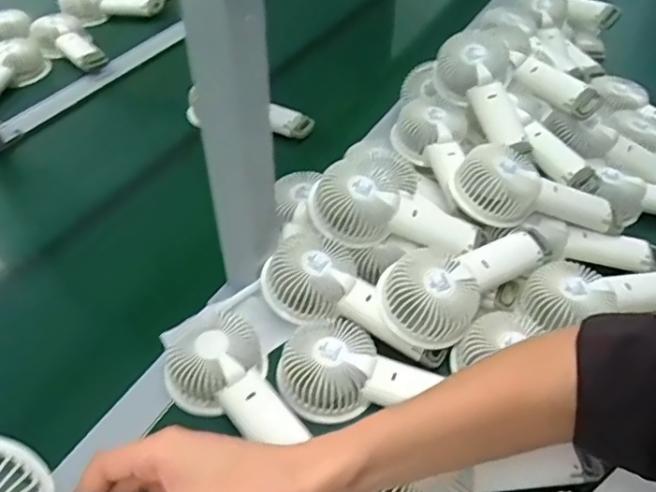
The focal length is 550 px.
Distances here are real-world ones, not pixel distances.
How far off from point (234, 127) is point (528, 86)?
1.354ft

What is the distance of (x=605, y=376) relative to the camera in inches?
13.21

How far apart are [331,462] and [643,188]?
1.656ft

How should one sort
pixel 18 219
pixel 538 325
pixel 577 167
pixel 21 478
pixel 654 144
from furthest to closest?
pixel 18 219, pixel 654 144, pixel 577 167, pixel 538 325, pixel 21 478

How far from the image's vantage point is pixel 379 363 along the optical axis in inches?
18.57

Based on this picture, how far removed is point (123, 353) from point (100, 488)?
0.636 meters

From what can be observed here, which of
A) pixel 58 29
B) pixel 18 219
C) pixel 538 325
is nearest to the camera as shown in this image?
pixel 538 325

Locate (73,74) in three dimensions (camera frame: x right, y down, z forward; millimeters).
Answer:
(-399, -269, 856)

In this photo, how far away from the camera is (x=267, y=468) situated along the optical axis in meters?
0.299

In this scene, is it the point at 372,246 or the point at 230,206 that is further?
the point at 372,246

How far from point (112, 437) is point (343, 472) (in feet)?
1.128

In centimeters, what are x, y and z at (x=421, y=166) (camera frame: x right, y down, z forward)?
(10.8, -9.2, 64.4)

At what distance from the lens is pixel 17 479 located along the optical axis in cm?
29.4

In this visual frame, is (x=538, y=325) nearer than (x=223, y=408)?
No

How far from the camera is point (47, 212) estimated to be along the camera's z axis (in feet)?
2.655

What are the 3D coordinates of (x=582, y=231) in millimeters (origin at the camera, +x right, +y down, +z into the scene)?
(265, -15, 583)

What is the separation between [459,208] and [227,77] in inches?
11.21

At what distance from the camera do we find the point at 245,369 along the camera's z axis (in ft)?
1.534

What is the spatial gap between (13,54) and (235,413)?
67.5cm

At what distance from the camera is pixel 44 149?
2.558ft

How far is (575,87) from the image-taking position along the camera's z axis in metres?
0.645

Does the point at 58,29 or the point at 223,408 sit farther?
the point at 58,29

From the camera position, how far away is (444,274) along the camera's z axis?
491 mm
